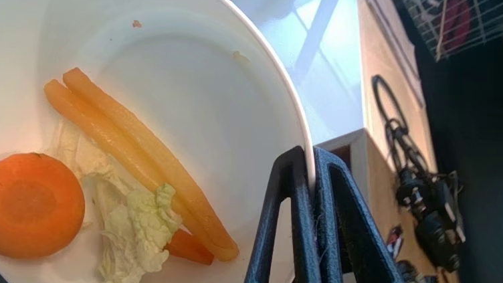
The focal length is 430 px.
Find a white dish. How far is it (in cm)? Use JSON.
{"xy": [188, 67], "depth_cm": 15.1}
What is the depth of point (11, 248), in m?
0.142
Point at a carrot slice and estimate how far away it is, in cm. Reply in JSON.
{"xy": [27, 203], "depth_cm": 14.5}
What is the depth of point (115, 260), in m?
0.163
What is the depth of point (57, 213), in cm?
14.9
